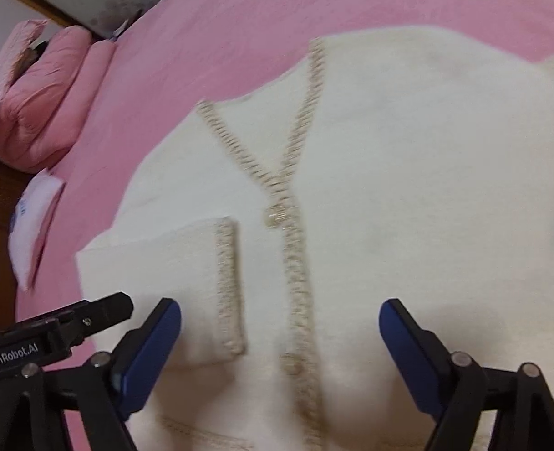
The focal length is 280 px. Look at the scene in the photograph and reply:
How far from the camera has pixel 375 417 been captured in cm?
15.4

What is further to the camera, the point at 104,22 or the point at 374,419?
the point at 104,22

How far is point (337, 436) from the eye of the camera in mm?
161

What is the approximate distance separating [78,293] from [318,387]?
1.773ft

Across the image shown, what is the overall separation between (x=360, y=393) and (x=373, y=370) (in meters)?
0.020

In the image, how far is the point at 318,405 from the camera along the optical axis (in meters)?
0.177

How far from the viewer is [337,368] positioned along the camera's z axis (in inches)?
7.18

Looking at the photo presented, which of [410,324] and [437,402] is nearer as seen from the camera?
[437,402]

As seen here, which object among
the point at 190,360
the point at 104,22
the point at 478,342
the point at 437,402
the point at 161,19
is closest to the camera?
the point at 437,402

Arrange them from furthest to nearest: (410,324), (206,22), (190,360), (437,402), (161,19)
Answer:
(161,19), (206,22), (190,360), (410,324), (437,402)

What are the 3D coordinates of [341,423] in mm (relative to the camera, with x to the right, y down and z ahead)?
(47, 145, 163)

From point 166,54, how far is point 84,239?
0.486 meters

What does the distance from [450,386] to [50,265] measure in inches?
36.10

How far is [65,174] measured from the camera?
29.21 inches

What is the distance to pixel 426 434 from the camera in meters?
0.130

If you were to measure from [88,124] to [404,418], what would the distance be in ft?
3.644

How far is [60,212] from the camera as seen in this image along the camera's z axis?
2.164 feet

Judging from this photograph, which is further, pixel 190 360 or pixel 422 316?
pixel 190 360

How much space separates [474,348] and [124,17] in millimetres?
2334

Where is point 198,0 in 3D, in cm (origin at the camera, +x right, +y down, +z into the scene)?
(-23.7, -67.5, 61.2)

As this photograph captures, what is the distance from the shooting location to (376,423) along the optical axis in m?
0.152

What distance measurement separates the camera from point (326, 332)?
0.632 feet

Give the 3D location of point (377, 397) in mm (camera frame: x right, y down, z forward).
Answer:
(70, 120, 159)
